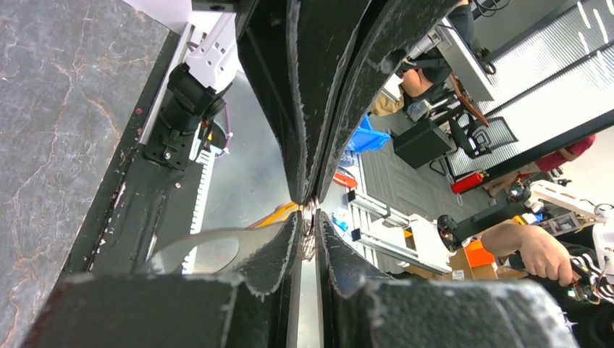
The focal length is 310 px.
Measured from the camera, the farther of the surface at (489, 154) and the surface at (228, 249) is the surface at (489, 154).
The range from the camera to the surface at (108, 166) is eighteen inches.
Of the surface at (334, 185) and the surface at (93, 235), the more distant from the viewpoint is the surface at (334, 185).
The range from the camera to the surface at (462, 184) is one hundred fifty-four inches.
Seen from the camera, the surface at (497, 147) lies at a depth of one hundred forty-five inches.
